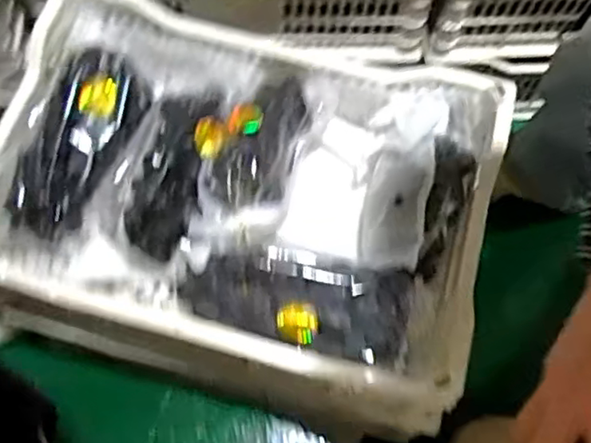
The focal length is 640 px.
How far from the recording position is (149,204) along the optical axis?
0.65m

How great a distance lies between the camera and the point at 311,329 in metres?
0.60

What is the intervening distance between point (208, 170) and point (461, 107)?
11.13 inches

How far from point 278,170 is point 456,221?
8.00 inches

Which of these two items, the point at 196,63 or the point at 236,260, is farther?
the point at 196,63

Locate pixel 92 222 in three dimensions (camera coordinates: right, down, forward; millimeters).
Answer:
(-215, 1, 669)

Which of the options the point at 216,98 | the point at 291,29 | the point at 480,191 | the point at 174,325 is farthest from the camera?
the point at 291,29

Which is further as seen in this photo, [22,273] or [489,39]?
[489,39]

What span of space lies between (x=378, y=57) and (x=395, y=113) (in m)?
0.21

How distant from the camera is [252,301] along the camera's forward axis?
0.64 m

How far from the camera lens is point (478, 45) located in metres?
0.89

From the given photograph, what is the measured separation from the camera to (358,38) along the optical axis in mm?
872

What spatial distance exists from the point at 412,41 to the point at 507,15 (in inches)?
4.89

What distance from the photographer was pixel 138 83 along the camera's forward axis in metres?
0.72

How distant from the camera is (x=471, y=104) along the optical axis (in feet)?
2.26

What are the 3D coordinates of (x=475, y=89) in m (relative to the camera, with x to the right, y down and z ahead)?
(0.190, -0.139, 0.678)

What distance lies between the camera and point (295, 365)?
58.2cm

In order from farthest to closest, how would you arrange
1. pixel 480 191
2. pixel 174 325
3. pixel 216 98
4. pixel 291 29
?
pixel 291 29, pixel 216 98, pixel 480 191, pixel 174 325

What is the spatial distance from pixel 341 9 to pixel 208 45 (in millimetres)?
195

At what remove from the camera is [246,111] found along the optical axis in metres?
0.66

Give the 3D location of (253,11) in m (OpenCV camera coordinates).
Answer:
(-0.053, -0.264, 0.808)

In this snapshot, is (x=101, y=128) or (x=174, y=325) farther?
(x=101, y=128)

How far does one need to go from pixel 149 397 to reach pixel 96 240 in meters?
0.28
